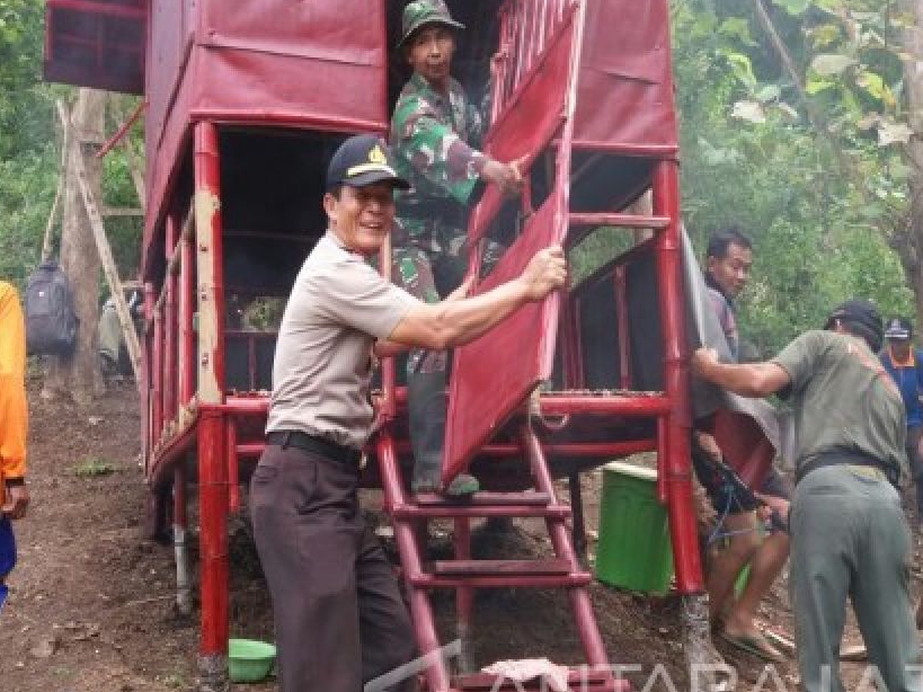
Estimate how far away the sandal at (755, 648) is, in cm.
617.2
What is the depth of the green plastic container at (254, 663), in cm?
499.2
